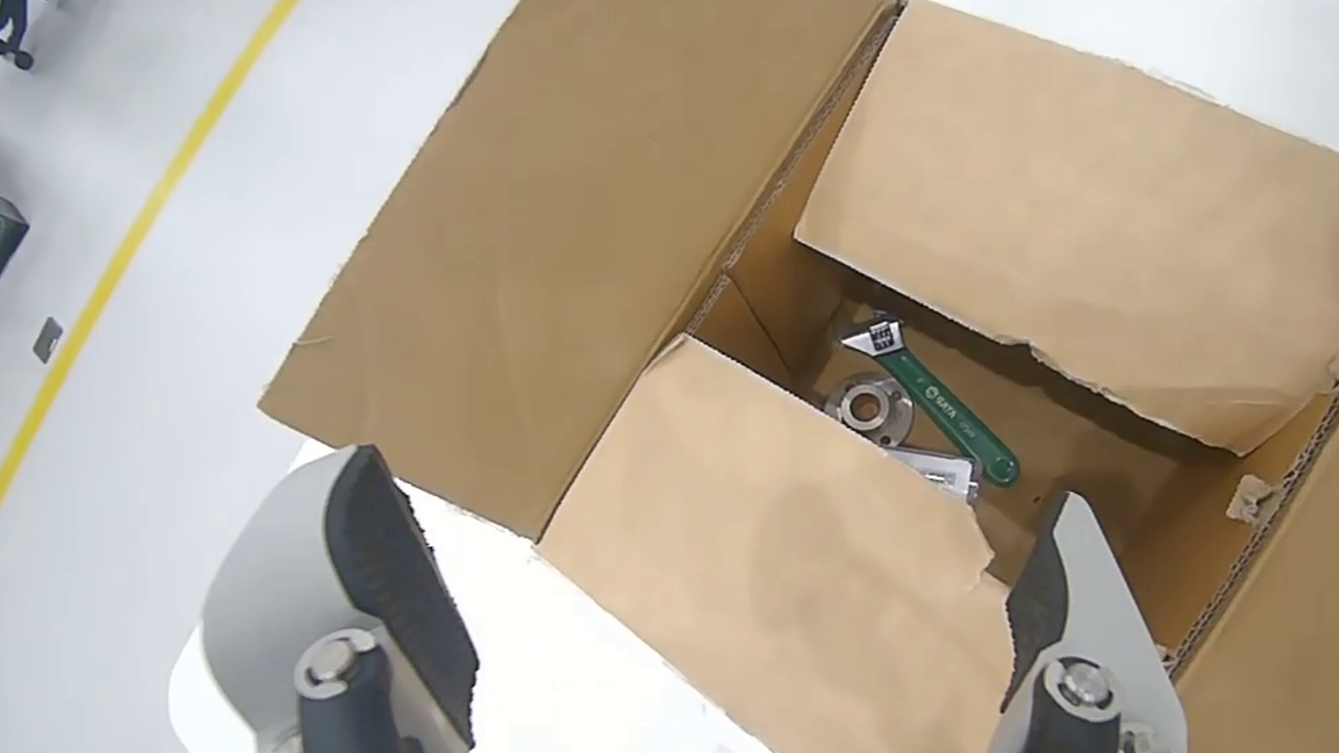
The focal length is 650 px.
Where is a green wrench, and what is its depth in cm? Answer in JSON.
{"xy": [877, 340], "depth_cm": 41.7}
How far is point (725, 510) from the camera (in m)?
0.269
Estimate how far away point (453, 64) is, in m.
1.494
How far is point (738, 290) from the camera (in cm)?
32.2
